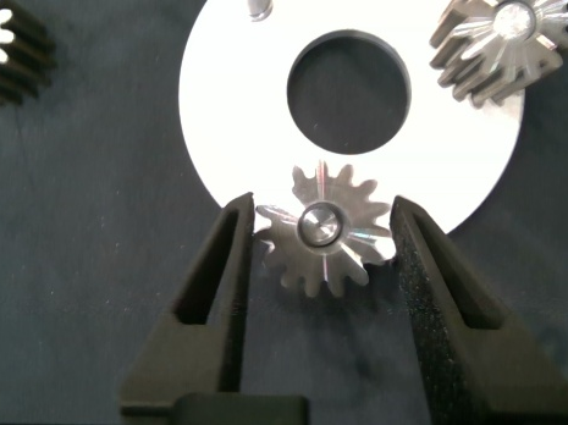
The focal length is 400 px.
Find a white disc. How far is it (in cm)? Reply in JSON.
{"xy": [440, 164], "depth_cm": 15.9}
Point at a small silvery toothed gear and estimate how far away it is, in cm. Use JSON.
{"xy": [500, 38], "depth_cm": 12.7}
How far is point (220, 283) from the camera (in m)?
0.098
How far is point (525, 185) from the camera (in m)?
0.166
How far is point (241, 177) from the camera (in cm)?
16.2
